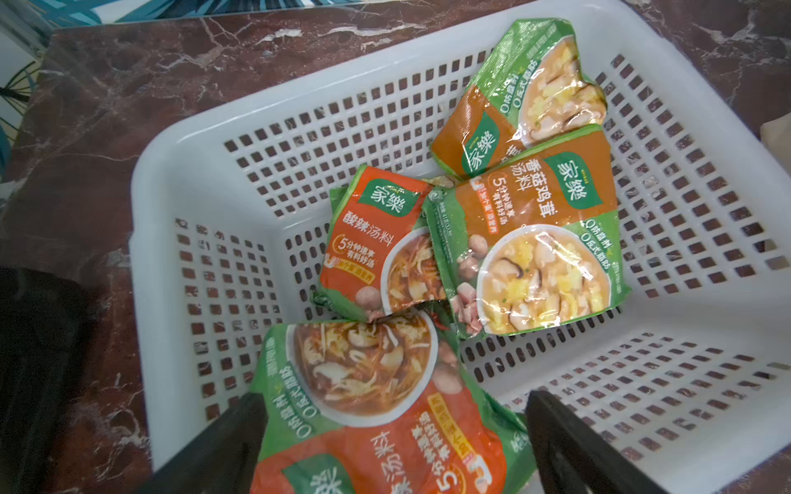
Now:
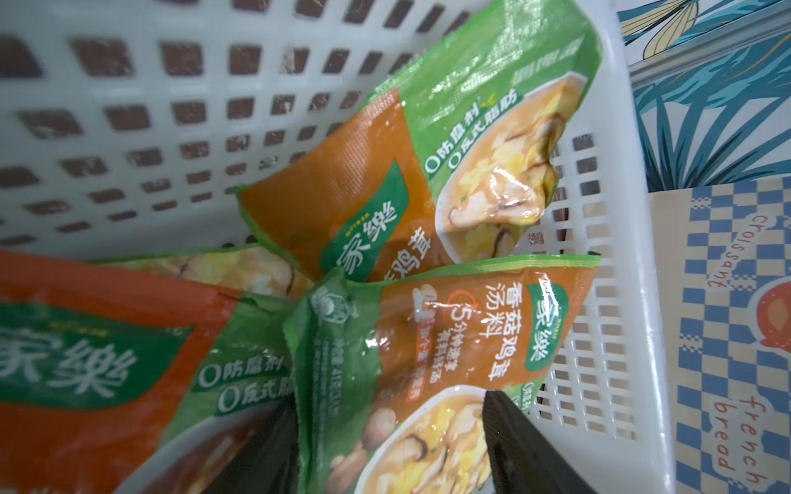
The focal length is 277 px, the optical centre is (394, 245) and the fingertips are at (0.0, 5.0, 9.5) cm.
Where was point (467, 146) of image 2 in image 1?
[521, 94]
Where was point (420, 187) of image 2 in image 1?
[503, 121]
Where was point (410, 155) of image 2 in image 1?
[490, 107]
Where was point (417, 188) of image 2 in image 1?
[501, 122]
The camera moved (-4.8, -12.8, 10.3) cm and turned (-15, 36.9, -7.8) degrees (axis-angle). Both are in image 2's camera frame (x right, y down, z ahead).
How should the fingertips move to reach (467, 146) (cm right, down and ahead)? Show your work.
Match in image 1: (521, 94)
Lens distortion: small, but non-square pixels can throw off triangulation
Depth by eye ≈ 9.9 cm
Right of the camera ≈ 2.6 cm
Down from the camera ≈ -3.3 cm
Offset = (right, down, depth) − fingertips = (2.6, -3.3, 9.9) − (0.0, 5.0, 9.5) = (2.6, -8.3, 0.4) cm
Is that point where the fingertips would close? no
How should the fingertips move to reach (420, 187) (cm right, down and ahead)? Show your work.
Match in image 1: (503, 121)
Lens distortion: small, but non-square pixels can throw off triangulation
Depth by eye ≈ 10.1 cm
Right of the camera = (x − centre x) × depth / focal length = (420 − 394) × 10.1 / 277 = 0.9 cm
Down from the camera = (y − centre y) × depth / focal length = (187 − 245) × 10.1 / 277 = -2.1 cm
Offset = (right, down, depth) − fingertips = (0.9, -2.1, 10.1) − (0.0, 5.0, 9.5) = (0.9, -7.1, 0.6) cm
Is that point where the fingertips would close? no
